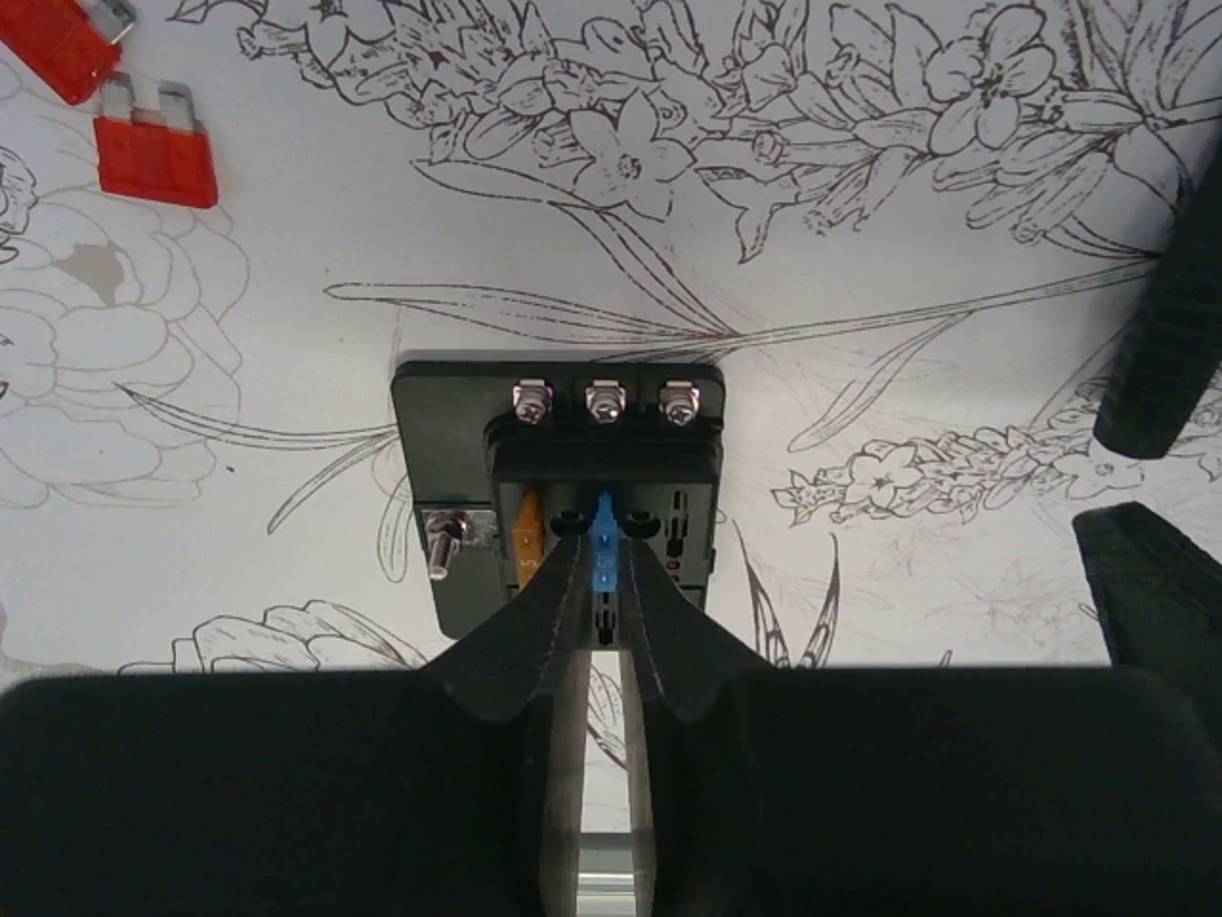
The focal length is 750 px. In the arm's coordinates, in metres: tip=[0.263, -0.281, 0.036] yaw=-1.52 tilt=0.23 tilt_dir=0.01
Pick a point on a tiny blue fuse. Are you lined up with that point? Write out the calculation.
Tiny blue fuse: pixel (604, 533)
Spot straight below the gripper: (581, 534)
Error right in the image ≈ 0.005 m
Error up in the image ≈ 0.002 m
Image right, in the arm's axes = (cos(yaw), sin(yaw)) = (cos(-1.52), sin(-1.52)) = (0.051, -0.999)
Image up, in the arm's axes = (-sin(yaw), cos(yaw)) = (0.999, 0.051)
Move = error right * image right + error up * image up = 0.005 * (0.051, -0.999) + 0.002 * (0.999, 0.051) = (0.002, -0.005) m
New position = tip + move = (0.263, -0.281) + (0.002, -0.005) = (0.265, -0.286) m
Distance to move = sqrt(0.002^2 + (-0.005)^2) = 0.005 m
Lined up (within 0.02 m)? 0.005 < 0.02, so yes
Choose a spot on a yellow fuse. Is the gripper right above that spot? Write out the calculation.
Yellow fuse: pixel (527, 530)
Spot straight below the gripper: (581, 534)
Error right in the image ≈ -0.011 m
Error up in the image ≈ 0.000 m
Image right, in the arm's axes = (cos(yaw), sin(yaw)) = (cos(-1.52), sin(-1.52)) = (0.051, -0.999)
Image up, in the arm's axes = (-sin(yaw), cos(yaw)) = (0.999, 0.051)
Move = error right * image right + error up * image up = -0.011 * (0.051, -0.999) + 0.000 * (0.999, 0.051) = (-0.001, 0.011) m
New position = tip + move = (0.263, -0.281) + (-0.001, 0.011) = (0.262, -0.270) m
Distance to move = sqrt((-0.001)^2 + 0.011^2) = 0.011 m
Lined up (within 0.02 m)? 0.011 < 0.02, so yes
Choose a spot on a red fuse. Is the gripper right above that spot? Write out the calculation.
Red fuse: pixel (149, 161)
Spot straight below the gripper: (581, 534)
Error right in the image ≈ -0.075 m
Error up in the image ≈ 0.069 m
Image right, in the arm's axes = (cos(yaw), sin(yaw)) = (cos(-1.52), sin(-1.52)) = (0.051, -0.999)
Image up, in the arm's axes = (-sin(yaw), cos(yaw)) = (0.999, 0.051)
Move = error right * image right + error up * image up = -0.075 * (0.051, -0.999) + 0.069 * (0.999, 0.051) = (0.065, 0.078) m
New position = tip + move = (0.263, -0.281) + (0.065, 0.078) = (0.328, -0.203) m
Distance to move = sqrt(0.065^2 + 0.078^2) = 0.102 m
Lined up (within 0.02 m)? 0.102 >= 0.02, so no
